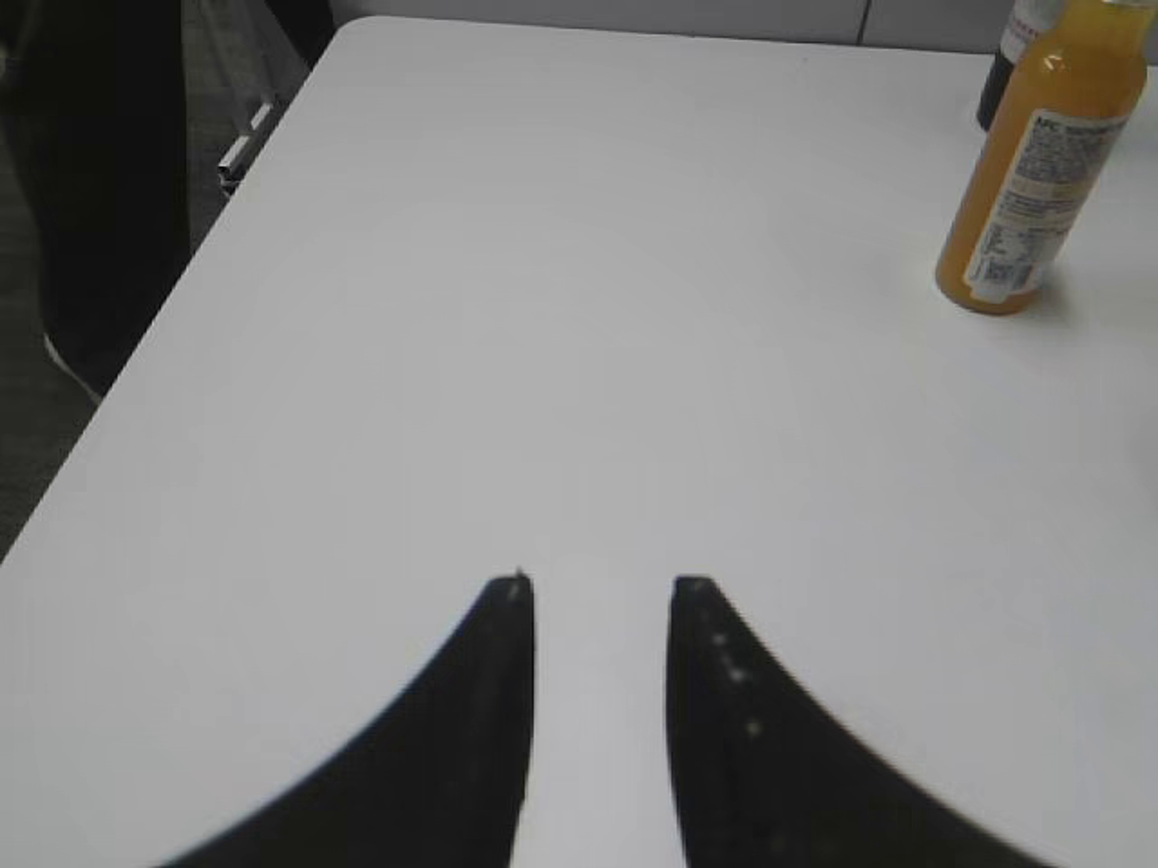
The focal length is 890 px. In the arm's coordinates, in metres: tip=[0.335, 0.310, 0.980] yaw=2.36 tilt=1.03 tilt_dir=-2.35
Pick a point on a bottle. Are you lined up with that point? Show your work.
Bottle: pixel (1079, 80)
Where the gripper would land if lowered vertically: below the picture
Error right in the picture ≈ 0.207 m
Error up in the picture ≈ 0.301 m
Picture right, in the arm's axes = (cos(yaw), sin(yaw)) = (cos(2.36), sin(2.36)) = (-0.710, 0.704)
Picture up, in the arm's axes = (-sin(yaw), cos(yaw)) = (-0.704, -0.710)
Move = error right × picture right + error up × picture up = 0.207 × (-0.710, 0.704) + 0.301 × (-0.704, -0.710) = (-0.359, -0.068) m
New position = tip + move = (0.335, 0.310) + (-0.359, -0.068) = (-0.024, 0.242) m
Distance to move = √((-0.359)² + (-0.068)²) = 0.365 m
Lined up (within 0.02 m)? 0.365 ≥ 0.02, so no
